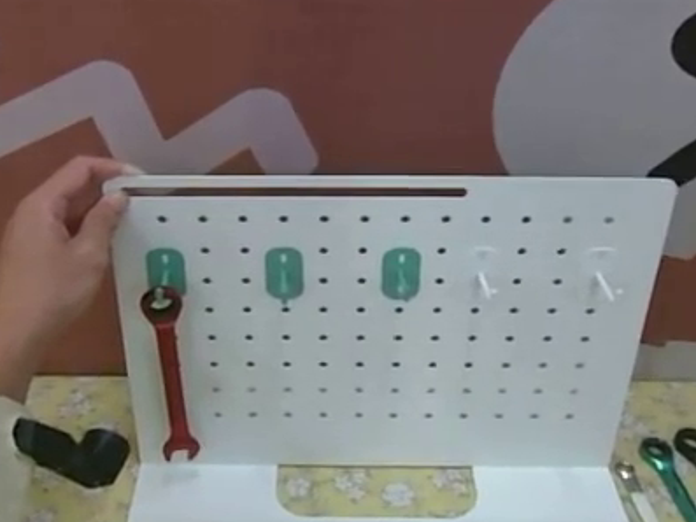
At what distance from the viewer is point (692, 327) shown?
743 millimetres

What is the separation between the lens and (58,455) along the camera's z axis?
16.46 inches

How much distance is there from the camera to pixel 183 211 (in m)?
0.524

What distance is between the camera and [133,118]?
58.0cm

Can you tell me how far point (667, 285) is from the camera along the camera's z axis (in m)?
0.725

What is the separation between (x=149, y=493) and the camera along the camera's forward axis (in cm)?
63.3

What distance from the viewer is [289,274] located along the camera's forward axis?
55.4cm

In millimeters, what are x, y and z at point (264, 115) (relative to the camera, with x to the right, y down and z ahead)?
(-59, -114, 574)

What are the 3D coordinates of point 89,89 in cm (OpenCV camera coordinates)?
(-18.2, -13.4, 56.8)

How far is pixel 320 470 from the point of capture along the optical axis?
65.4 centimetres

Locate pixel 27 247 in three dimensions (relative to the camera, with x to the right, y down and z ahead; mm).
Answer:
(-179, -8, 455)

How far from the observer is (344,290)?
1.853ft
